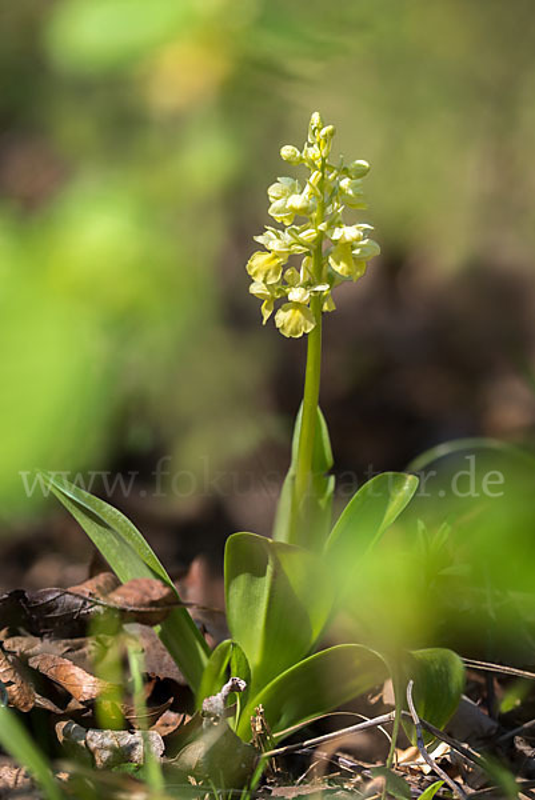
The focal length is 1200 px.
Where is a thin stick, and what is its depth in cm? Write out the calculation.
Location: (331, 735)
Endpoints: (264, 756), (394, 716)
Apparent size = √((394 − 264)² + (756 − 716)²) = 136 px
True size ≈ 3.9 cm
Distance = focal length × true size / apparent size = 1200 × 3.9 / 136 = 34.4 cm
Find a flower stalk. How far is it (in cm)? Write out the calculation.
Location: (311, 272)
Endpoints: (291, 540), (319, 116)
Apparent size = √((319 − 291)² + (540 − 116)²) = 425 px
True size ≈ 12.8 cm
Distance = focal length × true size / apparent size = 1200 × 12.8 / 425 = 36.1 cm
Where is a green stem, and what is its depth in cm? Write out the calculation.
Location: (310, 392)
Endpoints: (299, 542), (323, 163)
Apparent size = √((323 − 299)² + (542 − 163)²) = 380 px
True size ≈ 11.9 cm
Distance = focal length × true size / apparent size = 1200 × 11.9 / 380 = 37.6 cm
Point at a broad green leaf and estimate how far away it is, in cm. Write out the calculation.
Location: (135, 566)
Endpoints: (44, 472), (202, 675)
Apparent size = √((202 − 44)² + (675 − 472)²) = 257 px
True size ≈ 8.1 cm
Distance = focal length × true size / apparent size = 1200 × 8.1 / 257 = 37.8 cm
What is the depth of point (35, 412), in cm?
22.5
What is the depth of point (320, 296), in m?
0.366
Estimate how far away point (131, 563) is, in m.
0.380
